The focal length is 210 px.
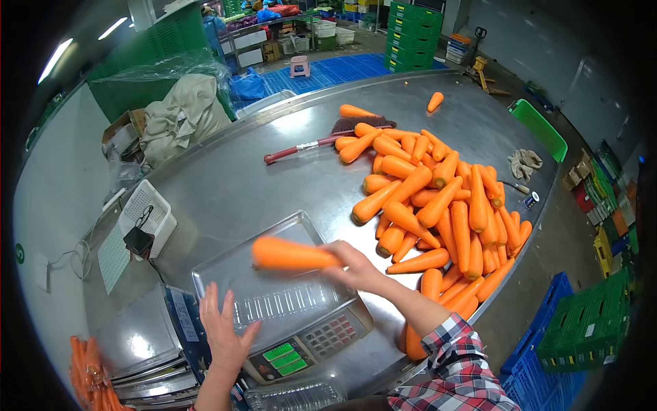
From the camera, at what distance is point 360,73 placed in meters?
2.22

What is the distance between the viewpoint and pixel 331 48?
3109 millimetres

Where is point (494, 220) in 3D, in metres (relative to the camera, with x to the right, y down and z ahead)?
(0.482, 0.034, 0.483)

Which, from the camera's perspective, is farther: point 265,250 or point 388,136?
point 388,136

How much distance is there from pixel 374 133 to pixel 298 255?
50.7cm

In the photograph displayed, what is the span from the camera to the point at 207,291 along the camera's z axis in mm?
281

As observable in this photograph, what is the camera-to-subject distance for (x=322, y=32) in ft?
9.00

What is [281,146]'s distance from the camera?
0.77 m

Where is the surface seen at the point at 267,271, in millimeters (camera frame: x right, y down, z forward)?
(-145, 139, 440)

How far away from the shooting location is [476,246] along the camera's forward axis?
453 mm

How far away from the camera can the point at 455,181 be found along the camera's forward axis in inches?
19.20

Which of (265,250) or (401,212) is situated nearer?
(265,250)

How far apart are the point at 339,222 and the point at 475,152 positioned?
0.69m

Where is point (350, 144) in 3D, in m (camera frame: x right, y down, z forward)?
(0.064, -0.221, 0.695)

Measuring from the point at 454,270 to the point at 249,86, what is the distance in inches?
92.74

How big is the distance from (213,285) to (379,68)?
297.2 cm

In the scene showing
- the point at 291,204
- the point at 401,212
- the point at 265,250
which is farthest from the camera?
the point at 291,204

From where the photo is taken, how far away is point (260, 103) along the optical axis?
68.27 inches

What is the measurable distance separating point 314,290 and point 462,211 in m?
0.42

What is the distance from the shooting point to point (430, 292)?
1.478 feet

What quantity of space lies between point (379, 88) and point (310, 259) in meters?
0.99

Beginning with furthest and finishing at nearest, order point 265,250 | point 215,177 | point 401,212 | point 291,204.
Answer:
point 215,177
point 291,204
point 401,212
point 265,250
